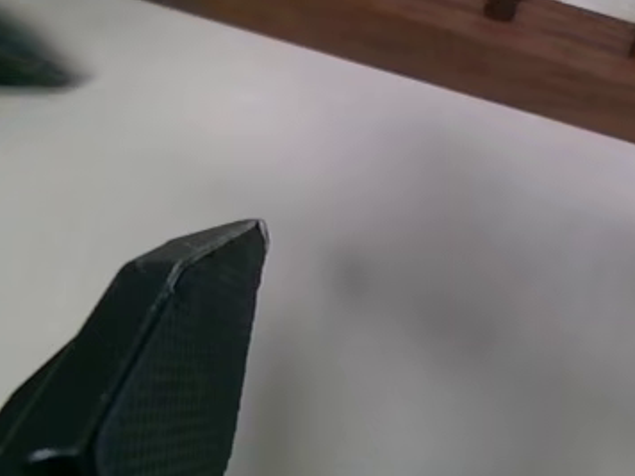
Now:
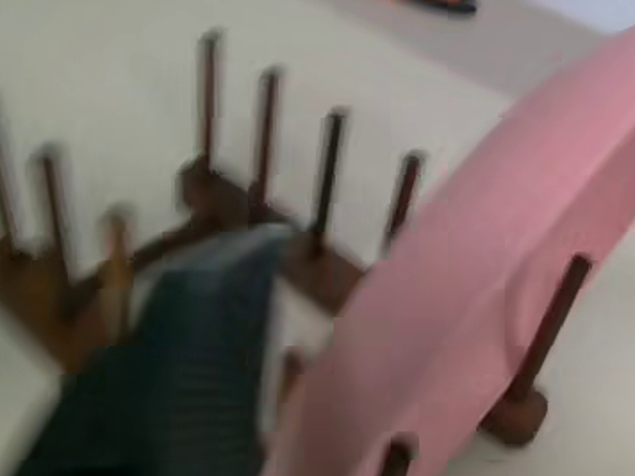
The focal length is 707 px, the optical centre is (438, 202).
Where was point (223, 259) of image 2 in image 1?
on the gripper
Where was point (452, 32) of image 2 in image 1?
out of view
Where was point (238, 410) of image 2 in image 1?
on the gripper
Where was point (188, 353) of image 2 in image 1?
on the gripper
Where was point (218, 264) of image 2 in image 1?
on the gripper
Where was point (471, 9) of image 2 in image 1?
out of view
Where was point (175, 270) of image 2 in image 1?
on the gripper
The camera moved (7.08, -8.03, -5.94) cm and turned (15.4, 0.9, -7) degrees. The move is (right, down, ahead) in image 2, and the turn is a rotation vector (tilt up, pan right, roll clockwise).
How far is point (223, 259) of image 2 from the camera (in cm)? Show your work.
In image 1: it moves with the camera, so can't triangulate
Estimated depth ≈ 8.4 cm
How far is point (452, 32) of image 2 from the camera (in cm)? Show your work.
In image 1: out of view, so can't triangulate
Estimated depth ≈ 56.5 cm
